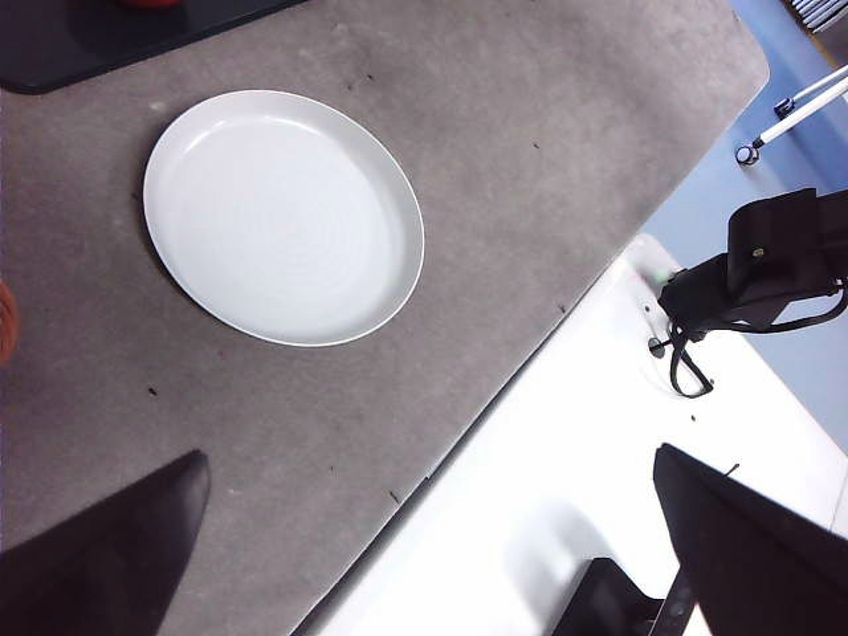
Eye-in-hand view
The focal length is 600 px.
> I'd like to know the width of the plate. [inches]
7 in
